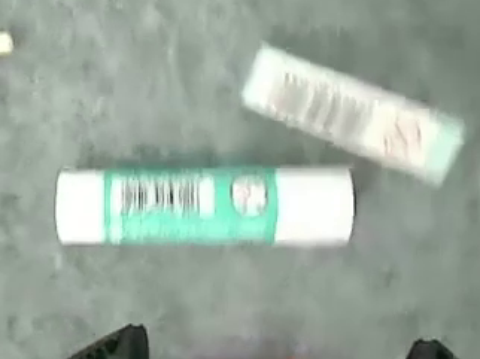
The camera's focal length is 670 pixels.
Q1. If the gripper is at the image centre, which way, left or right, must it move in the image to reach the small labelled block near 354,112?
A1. right

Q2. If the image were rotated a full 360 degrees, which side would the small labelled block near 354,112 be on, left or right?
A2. right

